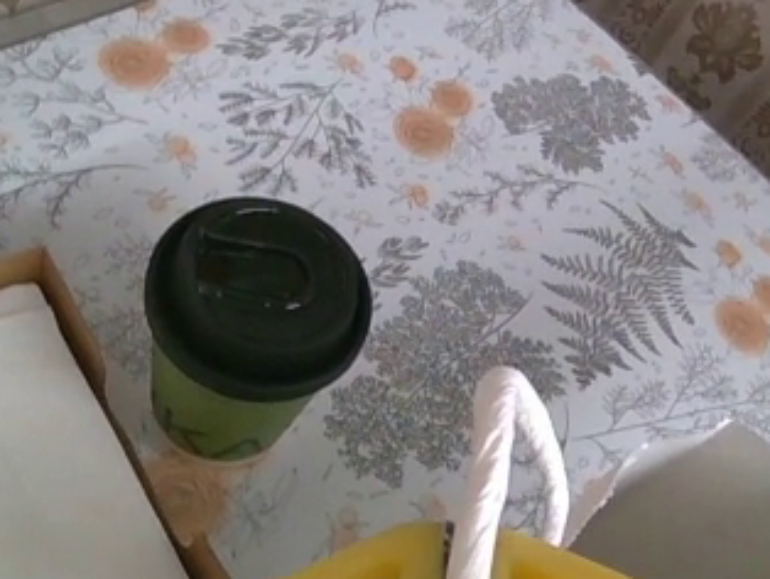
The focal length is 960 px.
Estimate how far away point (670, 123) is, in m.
0.709
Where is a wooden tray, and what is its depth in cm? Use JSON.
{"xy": [99, 371], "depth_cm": 40.4}
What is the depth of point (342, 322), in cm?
36.6
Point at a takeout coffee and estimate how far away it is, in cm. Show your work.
Pixel: (256, 317)
Opposite edges: (148, 328), (369, 328)
Apparent span = 369 - 148 = 221 px
Actual span: about 8.4 cm
Distance from the camera = focal length * actual span / apparent span = 960 * 8.4 / 221 = 36.5 cm
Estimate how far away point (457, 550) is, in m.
0.078
